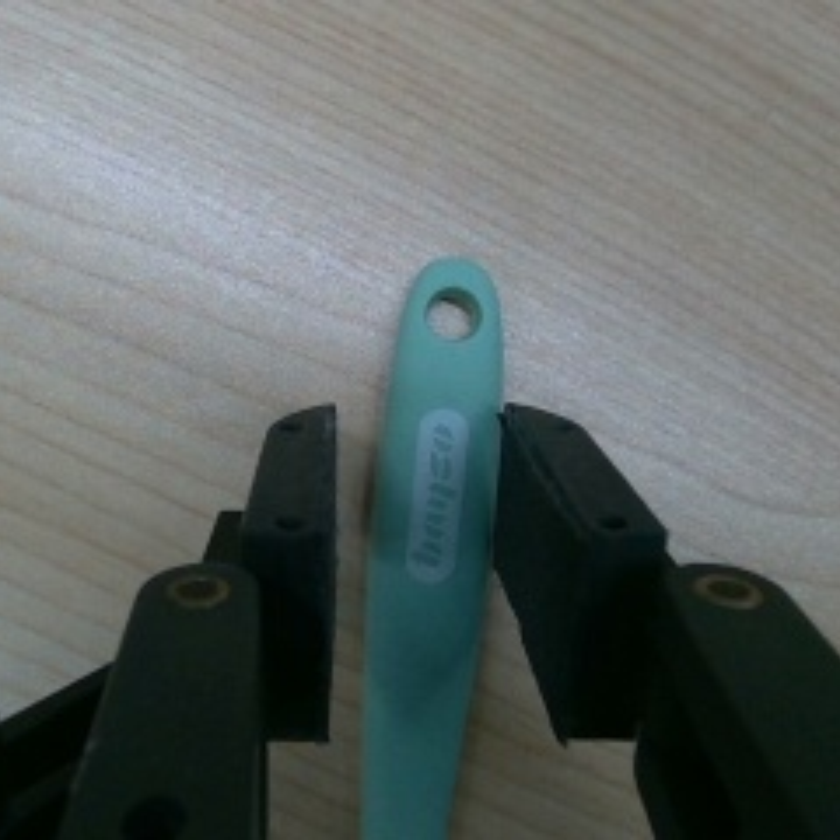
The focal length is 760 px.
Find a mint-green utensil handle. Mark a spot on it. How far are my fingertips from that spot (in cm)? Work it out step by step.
Where the fingertips would meet: at (415, 463), depth ≈ 11.2 cm
Mint-green utensil handle: at (435, 523), depth ≈ 9.4 cm
Ahead = object depth − fingertip depth = 9.4 − 11.2 = -1.8 cm
Right of the fingertips ≈ 0.1 cm
Down from the fingertips ≈ 0.6 cm
Straight-line distance = √(ahead² + right² + down²) = √((-1.8)² + 0.1² + 0.6²) = 1.9 cm
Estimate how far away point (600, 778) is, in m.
0.118
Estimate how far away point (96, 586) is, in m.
0.118
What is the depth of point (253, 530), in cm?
7.2
